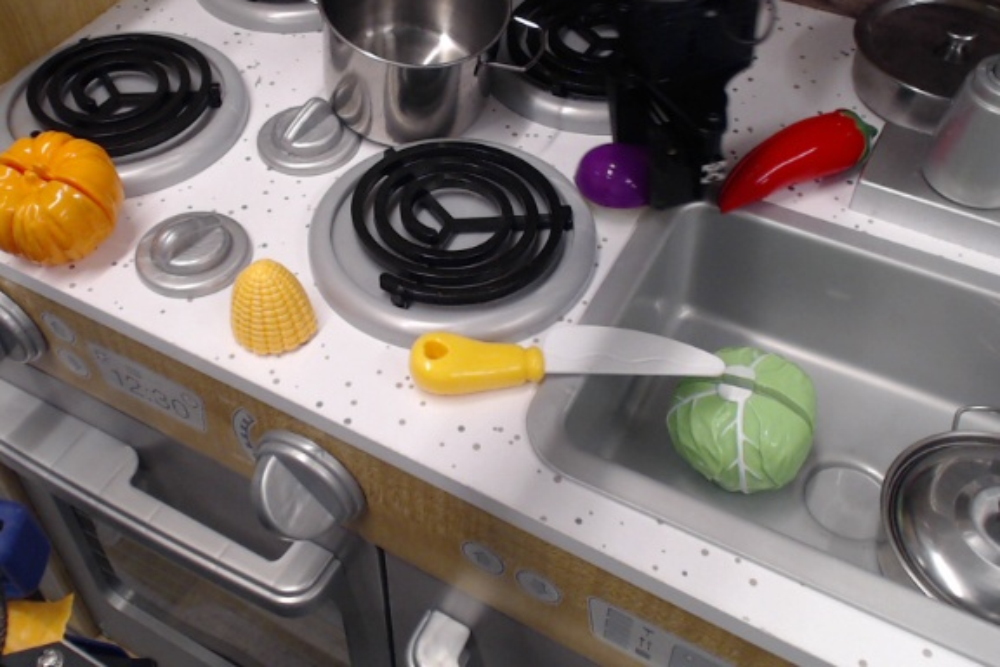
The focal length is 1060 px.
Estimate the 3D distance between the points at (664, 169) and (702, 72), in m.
0.04
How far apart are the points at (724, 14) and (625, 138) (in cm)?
9.5
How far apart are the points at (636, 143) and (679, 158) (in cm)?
6.6
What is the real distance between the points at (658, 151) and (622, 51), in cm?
6.2
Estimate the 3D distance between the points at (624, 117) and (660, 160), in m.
0.05
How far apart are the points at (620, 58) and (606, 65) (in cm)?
0.7
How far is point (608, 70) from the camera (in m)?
0.49
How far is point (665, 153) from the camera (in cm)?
45.6
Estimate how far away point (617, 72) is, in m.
0.49
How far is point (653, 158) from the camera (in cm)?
46.9
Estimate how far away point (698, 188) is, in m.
0.49
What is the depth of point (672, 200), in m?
0.49
